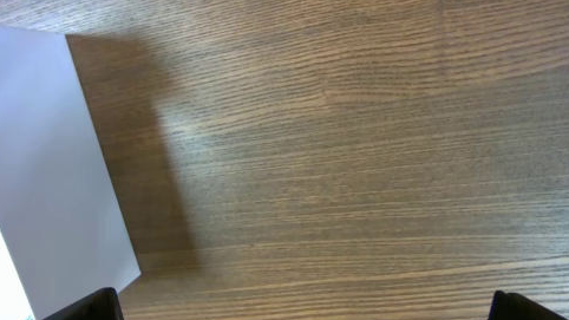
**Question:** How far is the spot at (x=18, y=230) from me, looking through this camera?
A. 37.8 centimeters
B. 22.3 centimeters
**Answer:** B

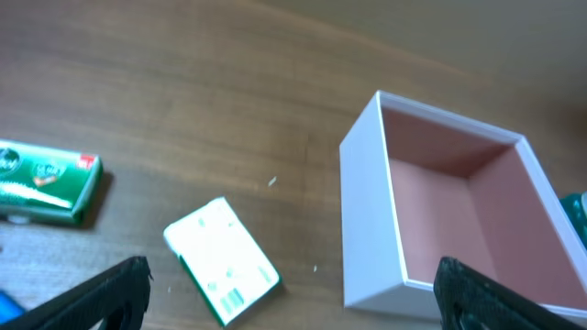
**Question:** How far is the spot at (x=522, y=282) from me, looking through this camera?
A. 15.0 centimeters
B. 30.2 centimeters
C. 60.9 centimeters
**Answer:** B

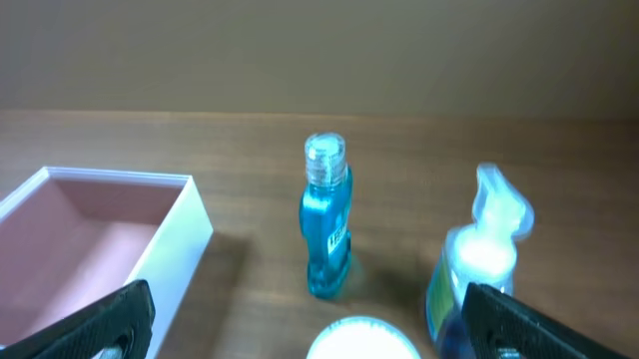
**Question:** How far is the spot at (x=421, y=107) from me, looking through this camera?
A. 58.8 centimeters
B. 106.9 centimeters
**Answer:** A

